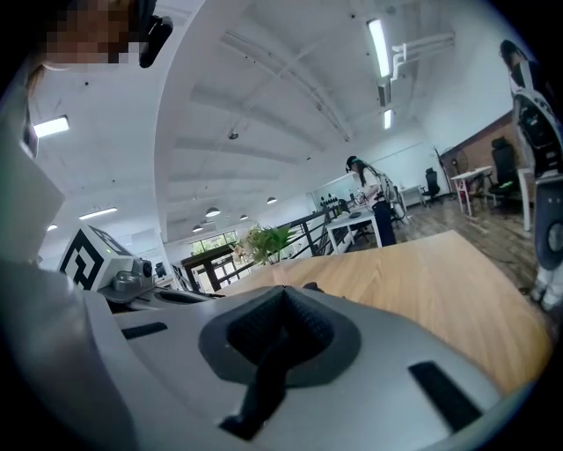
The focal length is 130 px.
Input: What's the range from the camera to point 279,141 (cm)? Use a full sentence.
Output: The z-distance from the camera to point 279,141 is 399.6cm.
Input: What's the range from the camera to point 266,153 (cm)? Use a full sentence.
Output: The z-distance from the camera to point 266,153 is 442.0cm.
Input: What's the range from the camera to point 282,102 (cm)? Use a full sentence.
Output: The z-distance from the camera to point 282,102 is 242.2cm.
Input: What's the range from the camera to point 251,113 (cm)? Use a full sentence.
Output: The z-distance from the camera to point 251,113 is 250.3cm.
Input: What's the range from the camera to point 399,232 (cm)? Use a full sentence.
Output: The z-distance from the camera to point 399,232 is 237.2cm.
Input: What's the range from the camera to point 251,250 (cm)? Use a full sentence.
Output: The z-distance from the camera to point 251,250 is 48.4cm.
